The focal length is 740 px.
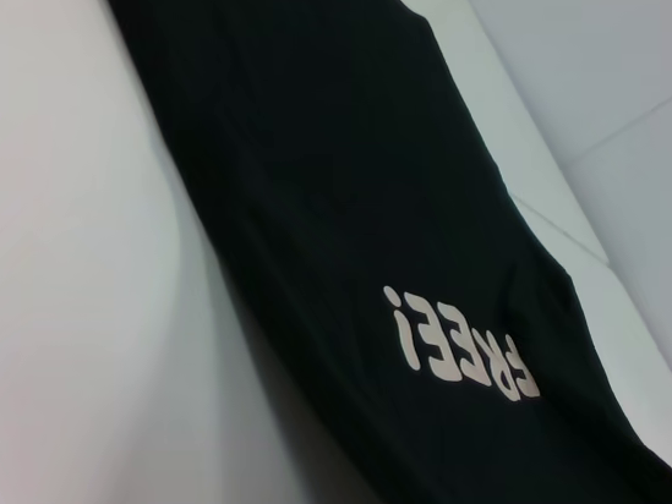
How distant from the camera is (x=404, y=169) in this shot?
525 mm

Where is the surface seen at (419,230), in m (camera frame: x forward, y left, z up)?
(0.482, -0.054, 0.014)

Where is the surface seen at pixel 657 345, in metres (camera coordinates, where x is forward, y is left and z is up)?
(0.999, -0.428, -0.125)

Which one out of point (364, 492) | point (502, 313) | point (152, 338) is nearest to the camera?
point (152, 338)

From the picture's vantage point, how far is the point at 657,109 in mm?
1072

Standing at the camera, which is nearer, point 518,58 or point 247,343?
point 247,343

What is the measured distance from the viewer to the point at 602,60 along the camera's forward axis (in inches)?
44.78

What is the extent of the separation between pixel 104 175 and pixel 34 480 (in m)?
0.119

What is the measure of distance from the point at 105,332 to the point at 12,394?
4.1 cm

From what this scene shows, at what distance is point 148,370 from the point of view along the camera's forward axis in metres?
0.235

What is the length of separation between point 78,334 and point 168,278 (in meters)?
0.051

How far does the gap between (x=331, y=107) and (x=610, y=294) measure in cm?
58.3

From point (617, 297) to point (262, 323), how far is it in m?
0.770

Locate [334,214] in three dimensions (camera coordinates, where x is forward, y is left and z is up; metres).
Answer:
(0.399, 0.001, 0.020)

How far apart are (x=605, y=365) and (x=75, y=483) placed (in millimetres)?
610

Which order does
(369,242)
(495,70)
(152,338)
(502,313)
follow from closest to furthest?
(152,338)
(369,242)
(502,313)
(495,70)

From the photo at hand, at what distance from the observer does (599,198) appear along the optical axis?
1093mm

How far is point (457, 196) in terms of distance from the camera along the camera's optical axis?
575mm

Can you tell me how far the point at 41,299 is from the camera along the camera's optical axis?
8.51 inches

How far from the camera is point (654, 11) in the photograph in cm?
110.7

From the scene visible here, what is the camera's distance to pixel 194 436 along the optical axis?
23.4 cm

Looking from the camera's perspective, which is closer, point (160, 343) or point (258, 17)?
point (160, 343)

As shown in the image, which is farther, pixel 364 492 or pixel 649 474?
pixel 649 474
